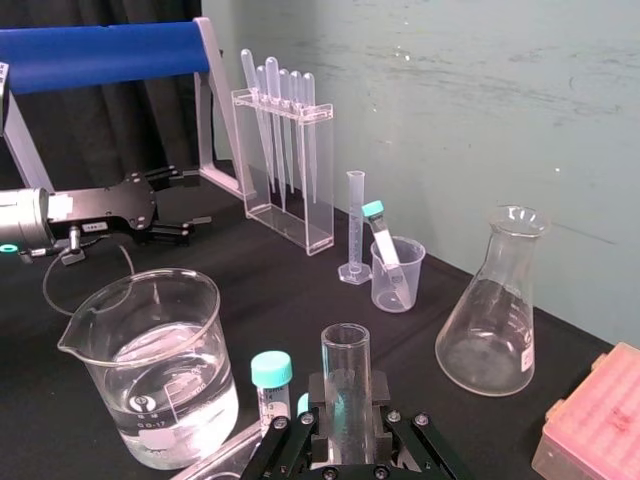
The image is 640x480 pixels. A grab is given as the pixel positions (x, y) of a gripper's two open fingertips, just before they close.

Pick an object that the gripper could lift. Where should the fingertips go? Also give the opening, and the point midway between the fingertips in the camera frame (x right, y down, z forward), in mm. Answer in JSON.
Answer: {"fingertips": [[464, 250], [554, 272]], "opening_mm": 63, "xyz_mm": [137, 11, 293]}

